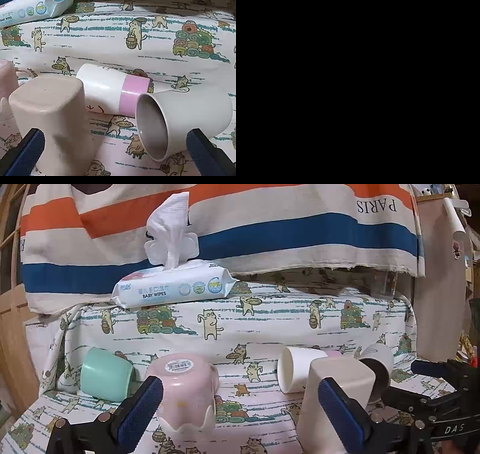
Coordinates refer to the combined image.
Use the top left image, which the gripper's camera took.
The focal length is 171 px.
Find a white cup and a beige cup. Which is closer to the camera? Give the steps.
White cup: pixel (110, 91), depth ~ 23.9 cm
Beige cup: pixel (54, 123), depth ~ 12.7 cm
Compare the depths: 12.7 < 23.9
Answer: beige cup
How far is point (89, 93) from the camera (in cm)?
24.4
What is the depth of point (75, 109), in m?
0.142
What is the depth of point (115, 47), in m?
0.287
